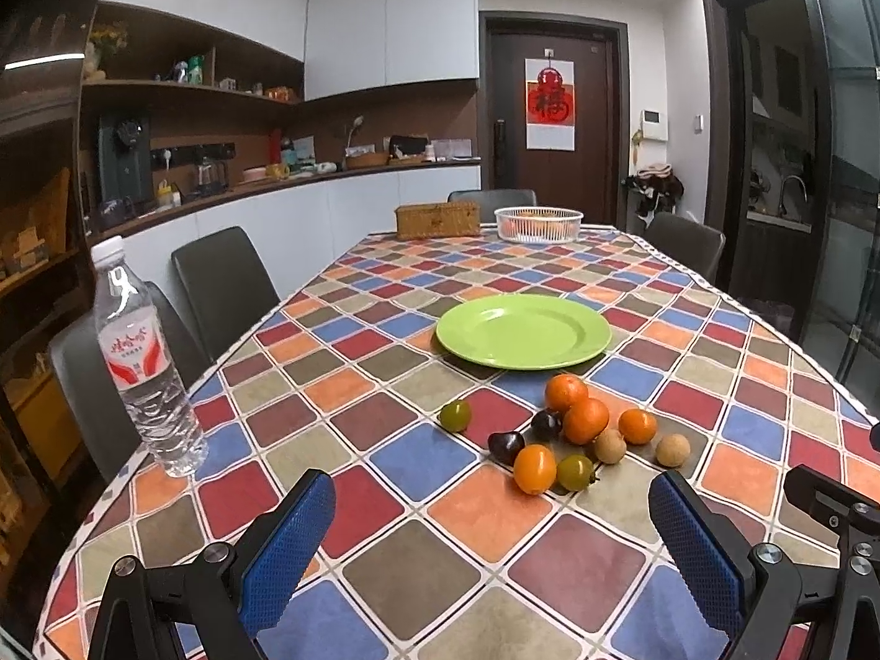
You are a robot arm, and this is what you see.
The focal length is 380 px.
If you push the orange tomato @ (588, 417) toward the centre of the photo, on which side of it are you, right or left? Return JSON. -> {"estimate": "right"}
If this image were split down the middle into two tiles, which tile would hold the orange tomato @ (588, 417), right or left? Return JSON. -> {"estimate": "right"}
